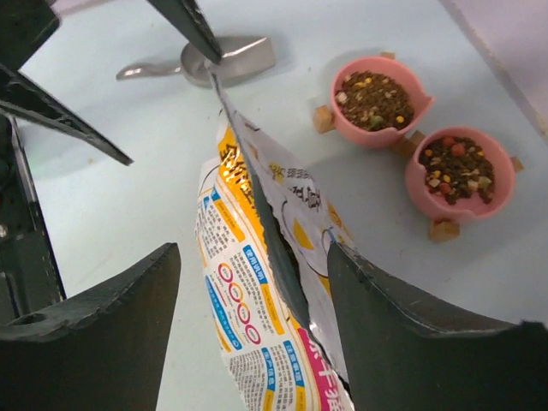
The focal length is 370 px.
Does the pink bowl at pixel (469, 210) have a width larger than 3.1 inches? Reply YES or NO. YES
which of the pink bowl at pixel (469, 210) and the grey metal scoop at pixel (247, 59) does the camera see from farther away Probably the grey metal scoop.
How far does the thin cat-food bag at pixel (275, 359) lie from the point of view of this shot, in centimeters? Somewhere near 28.9 centimeters.
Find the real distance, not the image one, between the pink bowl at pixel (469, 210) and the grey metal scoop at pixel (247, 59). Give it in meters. Straight line: 0.377 meters.
